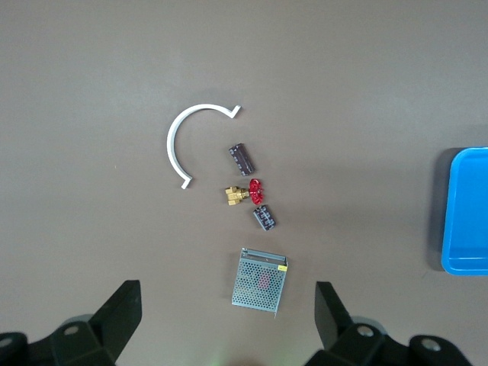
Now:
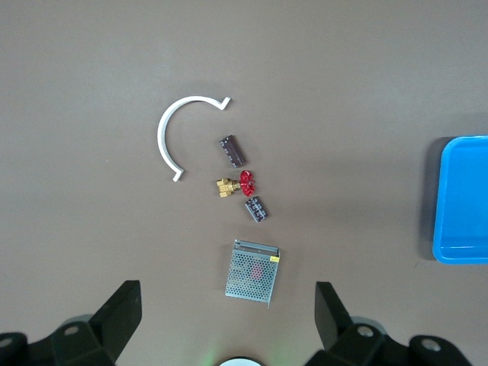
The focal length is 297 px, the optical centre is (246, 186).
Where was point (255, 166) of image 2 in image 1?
[264, 174]
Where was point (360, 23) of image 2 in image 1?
[370, 34]
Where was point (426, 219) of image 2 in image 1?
[435, 230]
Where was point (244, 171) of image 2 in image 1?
[253, 180]
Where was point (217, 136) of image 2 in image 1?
[227, 144]
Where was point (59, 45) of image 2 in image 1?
[71, 51]
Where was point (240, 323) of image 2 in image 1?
[246, 333]
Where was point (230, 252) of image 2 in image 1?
[237, 260]
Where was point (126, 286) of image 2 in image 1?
on the gripper
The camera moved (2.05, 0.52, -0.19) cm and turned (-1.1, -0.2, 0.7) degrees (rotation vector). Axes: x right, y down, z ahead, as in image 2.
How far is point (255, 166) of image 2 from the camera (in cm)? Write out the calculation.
In image 1: (264, 174)
Lens distortion: small
Corrected for the turn = (264, 174) rotated by (1.1, 0.2, -0.7) degrees = (265, 168)
Disparity in x = 265 - 255 = 10 px
Pixels from centre = 265 - 246 = 19 px
Depth = (focal length × move right - pixels from centre × move ahead) / disparity = (297 × 2.05 - 19 × (-0.19)) / 10 = (608.85 - (-3.61)) / 10 = 612.46 / 10 = 61.2 cm
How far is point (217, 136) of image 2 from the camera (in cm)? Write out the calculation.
In image 1: (227, 144)
Lens distortion: small
Corrected for the turn = (227, 144) rotated by (1.1, 0.2, -0.7) degrees = (227, 138)
Disparity in x = 227 - 217 = 10 px
Pixels from centre = 227 - 246 = -19 px
Depth = (focal length × move right - pixels from centre × move ahead) / disparity = (297 × 2.05 - (-19) × (-0.19)) / 10 = (608.85 - 3.61) / 10 = 605.24 / 10 = 60.5 cm
